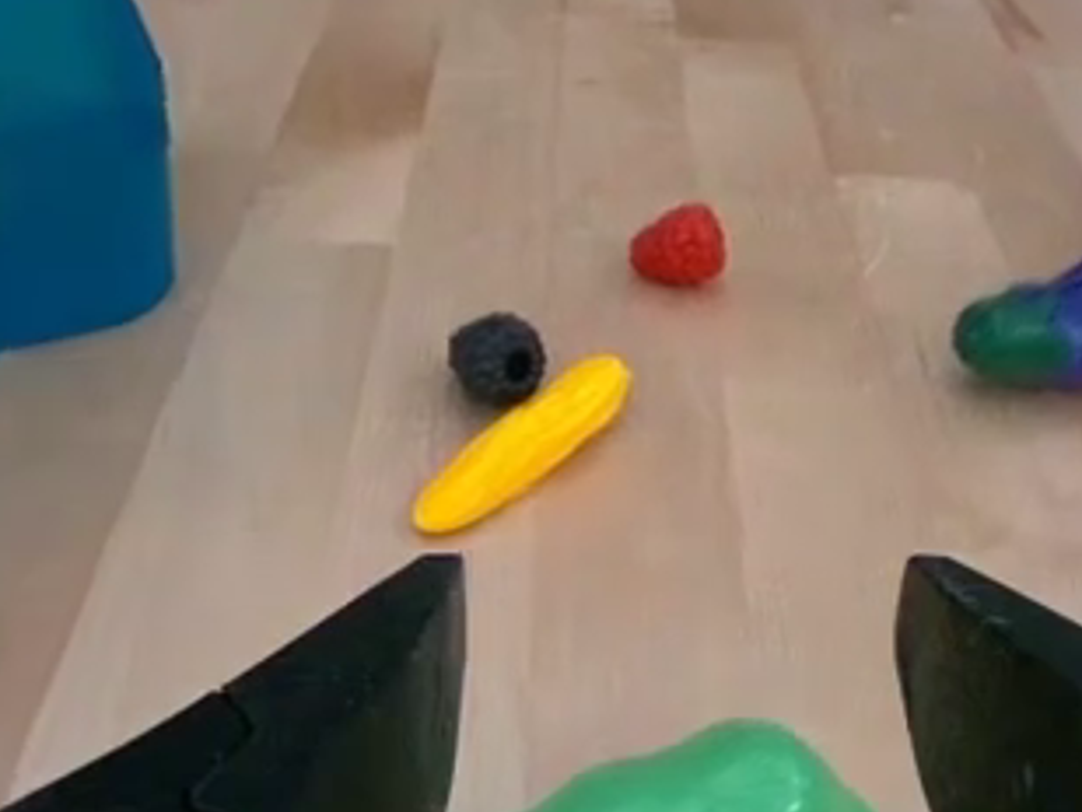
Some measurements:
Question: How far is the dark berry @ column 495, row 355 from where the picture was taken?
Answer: Depth: 27.4 cm.

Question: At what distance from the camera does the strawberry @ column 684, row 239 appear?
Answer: 31.9 cm, roughly.

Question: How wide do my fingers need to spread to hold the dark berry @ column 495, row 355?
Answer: It's about 2.2 cm across.

